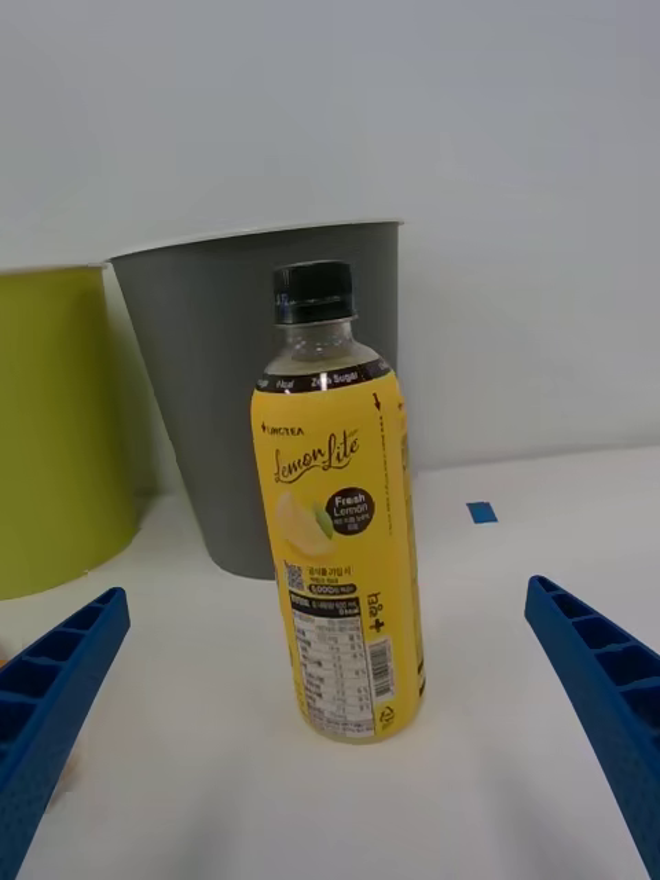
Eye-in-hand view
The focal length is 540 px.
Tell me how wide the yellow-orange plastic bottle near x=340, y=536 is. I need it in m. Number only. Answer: 0.059
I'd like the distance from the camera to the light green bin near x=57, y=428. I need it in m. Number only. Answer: 0.385
